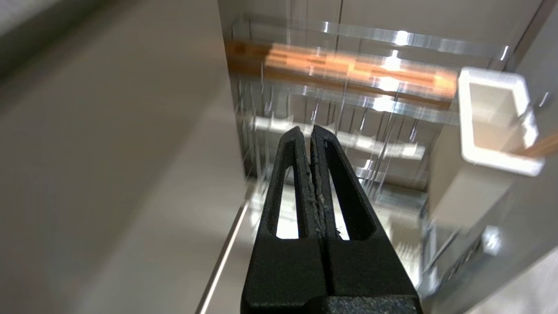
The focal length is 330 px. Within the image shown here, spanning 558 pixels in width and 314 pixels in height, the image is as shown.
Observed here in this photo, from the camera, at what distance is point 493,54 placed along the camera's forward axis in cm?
60.4

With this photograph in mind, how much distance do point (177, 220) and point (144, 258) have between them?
0.051m

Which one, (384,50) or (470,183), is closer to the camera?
(470,183)

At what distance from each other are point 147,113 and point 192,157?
8.5cm

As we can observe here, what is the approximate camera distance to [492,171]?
0.360 meters

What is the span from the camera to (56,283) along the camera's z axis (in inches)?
7.33

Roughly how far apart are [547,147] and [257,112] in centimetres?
35.9

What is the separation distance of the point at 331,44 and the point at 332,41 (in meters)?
0.011

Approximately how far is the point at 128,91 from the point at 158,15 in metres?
0.060

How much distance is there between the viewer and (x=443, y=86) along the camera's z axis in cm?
44.6

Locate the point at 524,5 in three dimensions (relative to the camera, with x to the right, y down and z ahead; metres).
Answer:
(0.390, -0.241, 0.531)

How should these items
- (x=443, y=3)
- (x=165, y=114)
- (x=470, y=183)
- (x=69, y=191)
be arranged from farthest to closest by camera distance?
(x=443, y=3) > (x=470, y=183) > (x=165, y=114) > (x=69, y=191)

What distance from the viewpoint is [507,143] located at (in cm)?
40.2

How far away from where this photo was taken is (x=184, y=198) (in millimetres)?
317

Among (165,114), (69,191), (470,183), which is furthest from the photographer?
(470,183)

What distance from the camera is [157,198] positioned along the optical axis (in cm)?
27.1

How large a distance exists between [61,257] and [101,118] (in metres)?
0.081

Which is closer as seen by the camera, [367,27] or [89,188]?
[89,188]

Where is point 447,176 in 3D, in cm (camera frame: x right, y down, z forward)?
(20.8, 2.3, 41.6)

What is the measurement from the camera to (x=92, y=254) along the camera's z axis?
210mm

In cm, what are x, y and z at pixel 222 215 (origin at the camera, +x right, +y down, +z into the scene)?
(-7.2, 7.3, 42.2)

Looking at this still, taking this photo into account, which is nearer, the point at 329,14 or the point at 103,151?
the point at 103,151

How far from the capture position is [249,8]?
573 mm
